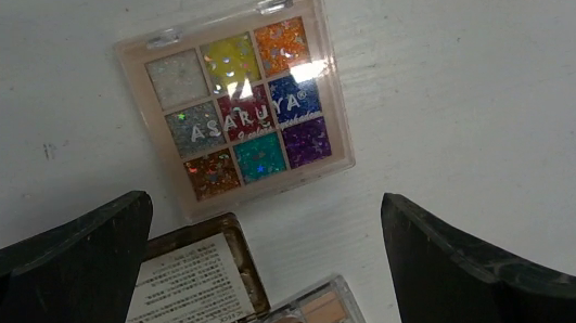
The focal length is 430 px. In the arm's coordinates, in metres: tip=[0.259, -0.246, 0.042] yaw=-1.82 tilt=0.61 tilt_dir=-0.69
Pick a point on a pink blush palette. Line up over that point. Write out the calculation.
Pink blush palette: pixel (238, 93)
Where the gripper would land: (250, 179)
Error right in the picture ≈ -0.004 m
Error up in the picture ≈ 0.035 m
Picture right, in the arm's axes = (cos(yaw), sin(yaw)) = (cos(-1.82), sin(-1.82)) = (-0.247, -0.969)
Picture up, in the arm's axes = (-sin(yaw), cos(yaw)) = (0.969, -0.247)
Move = error right * picture right + error up * picture up = -0.004 * (-0.247, -0.969) + 0.035 * (0.969, -0.247) = (0.035, -0.005) m
Target = tip + move = (0.259, -0.246) + (0.035, -0.005) = (0.294, -0.251) m
Length of the move = sqrt(0.035^2 + (-0.005)^2) = 0.035 m
Lined up before moving (within 0.02 m)? 0.035 >= 0.02, so no
